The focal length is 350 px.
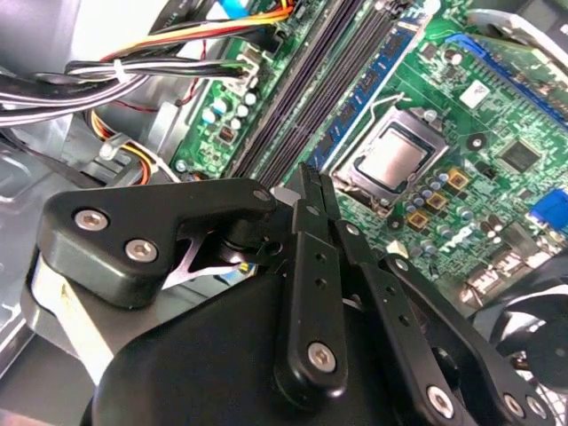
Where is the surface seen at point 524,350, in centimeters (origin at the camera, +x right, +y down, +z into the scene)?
(13.5, 7.8, 19.4)

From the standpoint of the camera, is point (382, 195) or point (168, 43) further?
point (382, 195)

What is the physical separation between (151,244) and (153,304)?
0.045ft

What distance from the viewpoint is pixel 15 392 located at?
0.617 ft

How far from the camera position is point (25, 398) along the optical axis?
190 millimetres

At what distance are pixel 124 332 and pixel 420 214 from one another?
8.46 inches

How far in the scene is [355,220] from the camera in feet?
0.837

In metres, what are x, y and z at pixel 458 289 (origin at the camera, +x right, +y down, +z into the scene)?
(0.141, 0.064, 0.281)

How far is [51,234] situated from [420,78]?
0.649ft

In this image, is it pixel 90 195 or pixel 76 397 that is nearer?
pixel 90 195

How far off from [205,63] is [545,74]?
0.143 metres

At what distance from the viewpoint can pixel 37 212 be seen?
0.157m

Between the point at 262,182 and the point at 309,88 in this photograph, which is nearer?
the point at 309,88

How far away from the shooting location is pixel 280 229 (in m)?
0.119

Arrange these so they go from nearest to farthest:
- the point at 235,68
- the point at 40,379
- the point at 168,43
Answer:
the point at 168,43, the point at 235,68, the point at 40,379

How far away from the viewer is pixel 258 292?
0.083 m

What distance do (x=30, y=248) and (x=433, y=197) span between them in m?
0.224

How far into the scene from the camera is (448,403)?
6.8cm

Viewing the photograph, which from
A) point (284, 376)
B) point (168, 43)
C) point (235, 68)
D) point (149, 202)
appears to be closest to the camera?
point (284, 376)

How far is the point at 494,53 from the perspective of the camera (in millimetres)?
168

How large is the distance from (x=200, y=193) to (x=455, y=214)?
0.206 m

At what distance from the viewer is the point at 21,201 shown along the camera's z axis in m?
0.158

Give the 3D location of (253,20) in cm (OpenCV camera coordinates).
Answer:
(-1.3, -8.2, 15.2)
